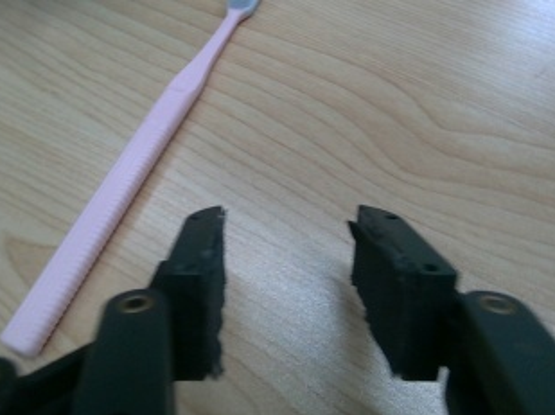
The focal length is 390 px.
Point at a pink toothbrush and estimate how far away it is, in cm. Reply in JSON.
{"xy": [36, 318], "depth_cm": 11.7}
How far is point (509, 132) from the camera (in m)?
0.142
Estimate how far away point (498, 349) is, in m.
0.055
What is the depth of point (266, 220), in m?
0.132
